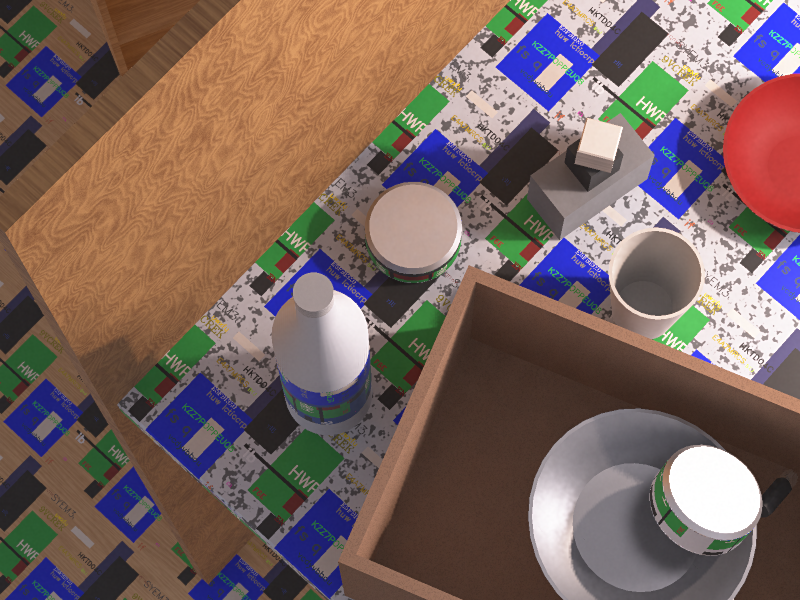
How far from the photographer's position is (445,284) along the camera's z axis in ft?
6.165

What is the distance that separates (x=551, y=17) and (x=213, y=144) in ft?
1.592

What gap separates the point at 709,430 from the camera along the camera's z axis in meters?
1.819

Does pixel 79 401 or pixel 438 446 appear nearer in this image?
pixel 438 446

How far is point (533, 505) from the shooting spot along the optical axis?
5.545ft

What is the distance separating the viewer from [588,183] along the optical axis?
1.821m

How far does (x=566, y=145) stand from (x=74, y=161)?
25.21 inches

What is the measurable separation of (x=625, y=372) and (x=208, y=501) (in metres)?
0.778

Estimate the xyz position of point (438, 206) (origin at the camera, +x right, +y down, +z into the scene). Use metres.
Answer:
(0.034, -0.082, 1.863)

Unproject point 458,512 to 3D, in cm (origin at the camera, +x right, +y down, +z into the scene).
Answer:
(5.0, 18.1, 181.8)

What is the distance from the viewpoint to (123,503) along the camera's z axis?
2.777 metres

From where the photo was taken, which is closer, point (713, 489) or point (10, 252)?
point (10, 252)

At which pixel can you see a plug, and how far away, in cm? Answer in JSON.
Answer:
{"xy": [778, 492], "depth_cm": 172.1}

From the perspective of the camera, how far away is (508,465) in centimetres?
182.9

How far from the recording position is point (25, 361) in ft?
9.292

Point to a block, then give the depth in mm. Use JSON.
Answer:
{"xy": [570, 195], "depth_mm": 1838}

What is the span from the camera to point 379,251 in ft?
6.074

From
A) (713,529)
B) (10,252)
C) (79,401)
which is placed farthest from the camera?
(79,401)

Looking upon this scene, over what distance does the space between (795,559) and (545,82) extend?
48.1 centimetres
